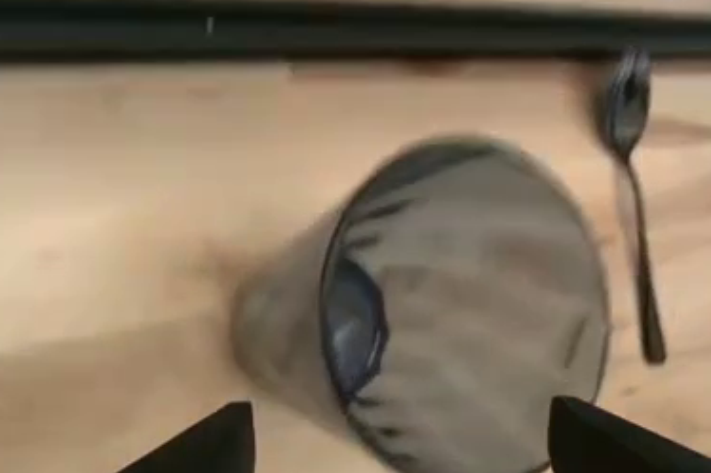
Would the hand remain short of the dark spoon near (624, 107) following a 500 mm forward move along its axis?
no
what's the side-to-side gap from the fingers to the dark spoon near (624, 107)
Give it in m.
I'd say 0.138 m right.
